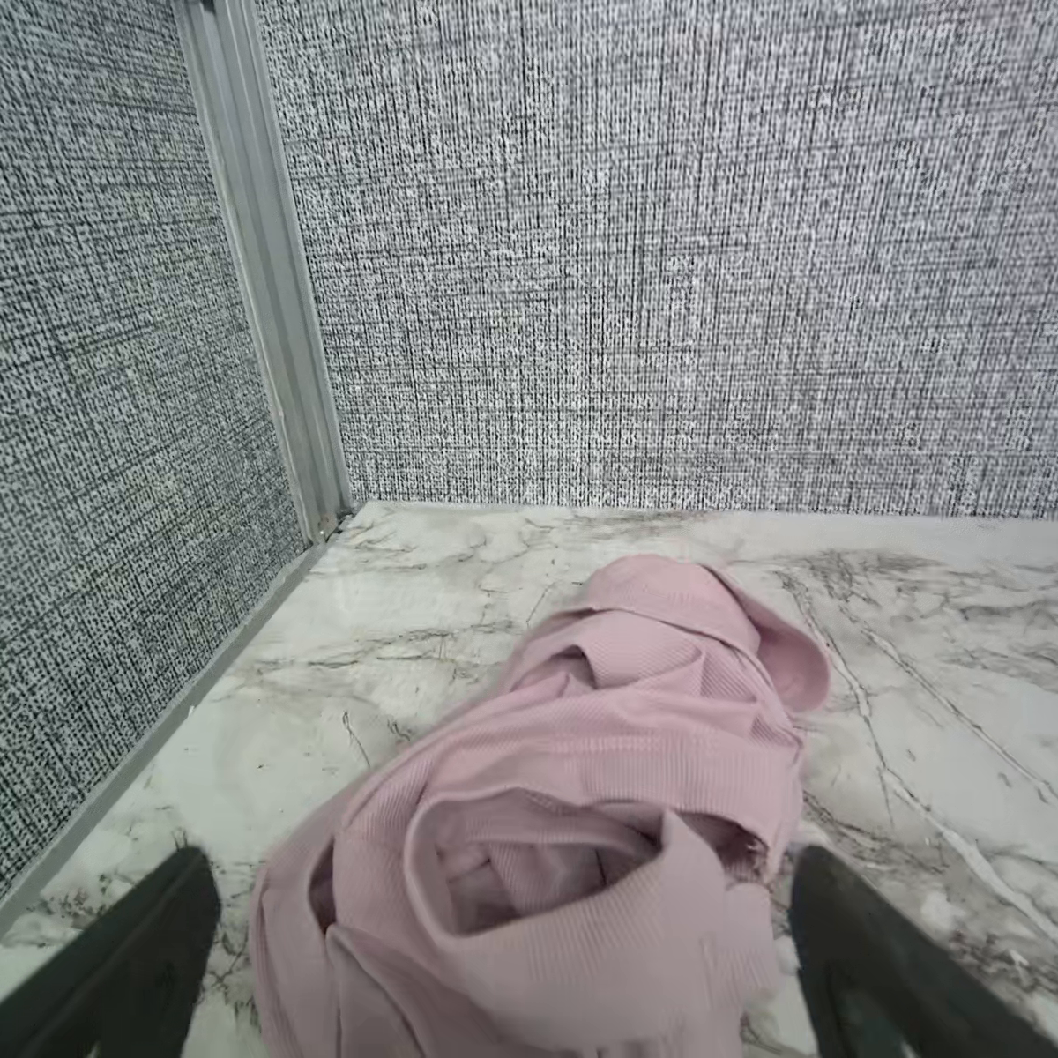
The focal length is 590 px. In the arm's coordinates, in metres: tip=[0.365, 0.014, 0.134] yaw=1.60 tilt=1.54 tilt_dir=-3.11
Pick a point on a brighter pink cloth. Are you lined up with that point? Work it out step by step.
Brighter pink cloth: at (518, 897)
Going straight down, the gripper lands: below the picture
Error right in the picture: about 0.004 m
Error up in the picture: about 0.063 m
Picture right, in the arm's axes = (cos(yaw), sin(yaw)) = (cos(1.60), sin(1.60)) = (-0.029, 1.000)
Picture up, in the arm's axes = (-sin(yaw), cos(yaw)) = (-1.000, -0.029)
Move = error right * picture right + error up * picture up = 0.004 * (-0.029, 1.000) + 0.063 * (-1.000, -0.029) = (-0.063, 0.002) m
Target = tip + move = (0.365, 0.014) + (-0.063, 0.002) = (0.302, 0.016) m
Distance to move = sqrt((-0.063)^2 + 0.002^2) = 0.063 m
Lined up (within 0.02 m)? 0.063 >= 0.02, so no
